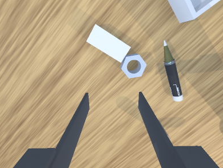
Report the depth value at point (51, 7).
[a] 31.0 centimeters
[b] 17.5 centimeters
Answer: [b]
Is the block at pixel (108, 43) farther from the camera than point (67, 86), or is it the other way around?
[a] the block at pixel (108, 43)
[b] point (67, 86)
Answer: [b]
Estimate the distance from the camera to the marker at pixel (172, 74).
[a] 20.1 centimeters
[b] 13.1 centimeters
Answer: [a]
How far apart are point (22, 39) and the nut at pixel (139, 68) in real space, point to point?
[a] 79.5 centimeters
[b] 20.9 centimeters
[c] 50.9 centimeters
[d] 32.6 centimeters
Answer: [b]
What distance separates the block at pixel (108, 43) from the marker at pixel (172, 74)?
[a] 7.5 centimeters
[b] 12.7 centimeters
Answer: [b]
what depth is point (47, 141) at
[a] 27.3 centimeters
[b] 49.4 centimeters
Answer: [a]
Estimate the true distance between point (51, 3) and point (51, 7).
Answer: 0.6 centimeters
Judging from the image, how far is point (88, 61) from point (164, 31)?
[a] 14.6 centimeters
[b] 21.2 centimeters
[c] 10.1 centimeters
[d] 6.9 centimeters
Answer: [a]
